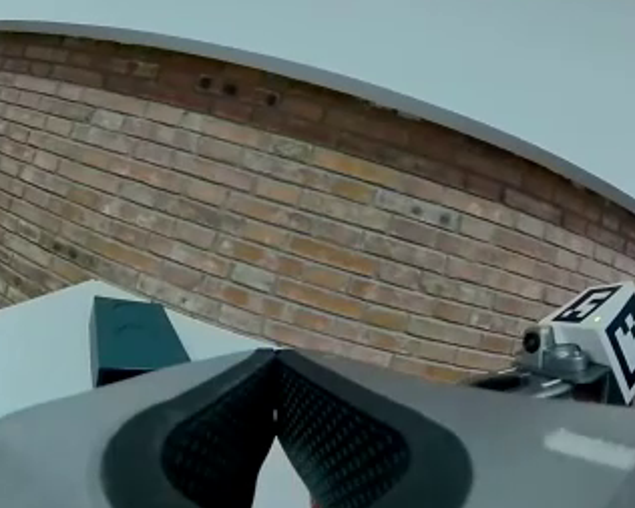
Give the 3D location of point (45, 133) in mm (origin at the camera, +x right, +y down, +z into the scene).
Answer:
(-848, -357, 669)

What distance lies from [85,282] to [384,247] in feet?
2.669

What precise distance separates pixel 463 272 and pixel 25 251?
1.331 m

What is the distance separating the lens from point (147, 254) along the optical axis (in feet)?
2.449

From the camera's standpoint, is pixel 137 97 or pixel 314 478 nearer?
pixel 314 478

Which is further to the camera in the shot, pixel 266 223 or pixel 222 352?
pixel 266 223

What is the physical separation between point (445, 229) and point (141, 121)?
2.917ft

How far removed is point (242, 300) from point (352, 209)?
37.1 cm

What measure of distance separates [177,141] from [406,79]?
59.9cm

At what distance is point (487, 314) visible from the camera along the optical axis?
848 millimetres

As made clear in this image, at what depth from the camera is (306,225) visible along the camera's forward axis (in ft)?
2.535

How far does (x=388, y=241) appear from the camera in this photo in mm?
796

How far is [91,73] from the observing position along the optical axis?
2.163ft

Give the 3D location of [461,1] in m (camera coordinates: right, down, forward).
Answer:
(0.394, -0.618, 0.590)

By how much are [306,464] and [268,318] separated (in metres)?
0.726

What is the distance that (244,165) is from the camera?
74.0cm

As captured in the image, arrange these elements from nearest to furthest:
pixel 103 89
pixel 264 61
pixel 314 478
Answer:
pixel 314 478
pixel 264 61
pixel 103 89

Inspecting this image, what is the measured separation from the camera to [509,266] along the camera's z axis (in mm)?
836

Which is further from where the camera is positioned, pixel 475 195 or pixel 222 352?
pixel 475 195

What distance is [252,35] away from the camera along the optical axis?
56.7 cm

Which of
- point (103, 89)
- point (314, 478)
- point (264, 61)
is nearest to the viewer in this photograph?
point (314, 478)

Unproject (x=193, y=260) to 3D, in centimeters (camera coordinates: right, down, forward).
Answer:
(-32.3, 2.2, 75.9)

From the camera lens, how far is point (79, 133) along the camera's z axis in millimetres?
683
